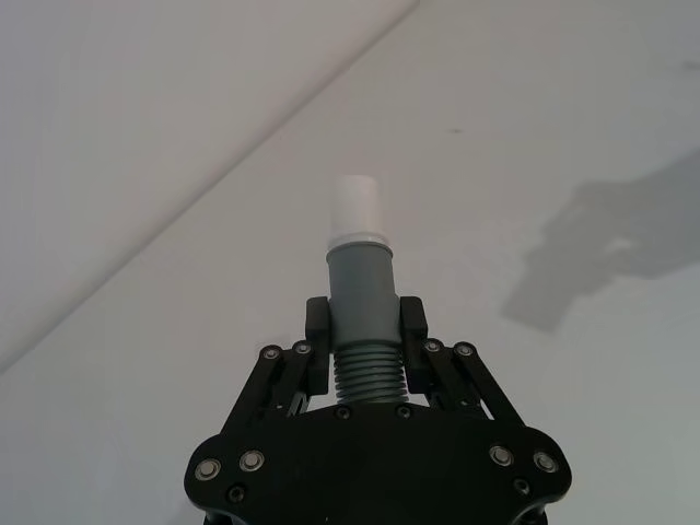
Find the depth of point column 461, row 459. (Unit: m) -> Maybe 0.098 m.
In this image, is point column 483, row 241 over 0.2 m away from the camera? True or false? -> true
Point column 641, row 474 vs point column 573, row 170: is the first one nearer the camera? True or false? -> true
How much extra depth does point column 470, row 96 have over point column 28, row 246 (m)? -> The gap is 0.091 m.
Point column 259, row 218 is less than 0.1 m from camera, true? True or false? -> false
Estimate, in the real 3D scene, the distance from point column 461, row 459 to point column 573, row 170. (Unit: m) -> Around 0.265 m.
